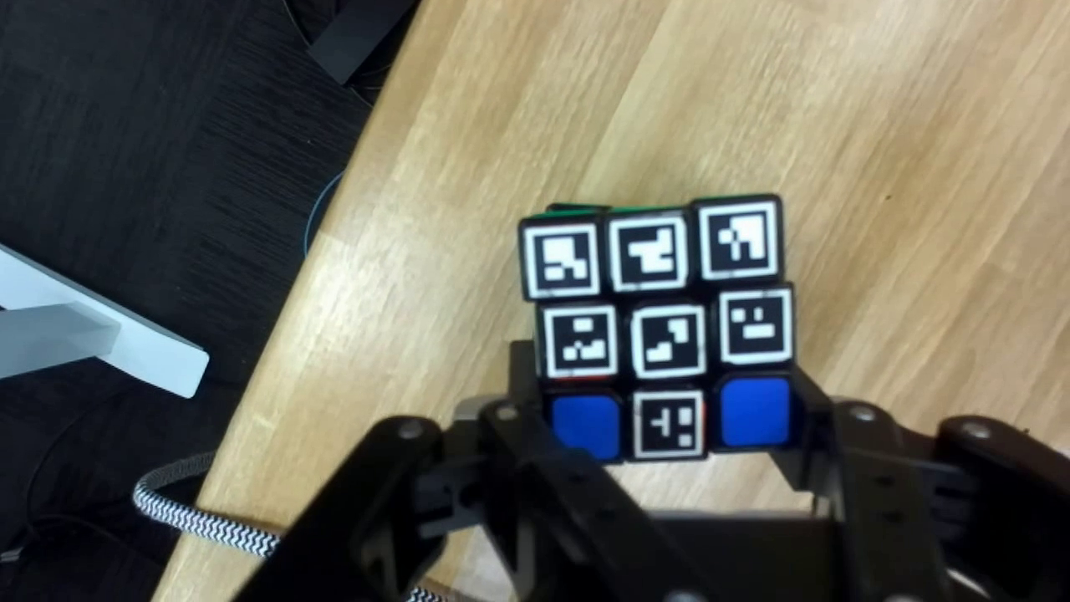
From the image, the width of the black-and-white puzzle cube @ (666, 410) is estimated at 0.6 in.
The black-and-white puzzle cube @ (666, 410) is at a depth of 5.2 in.
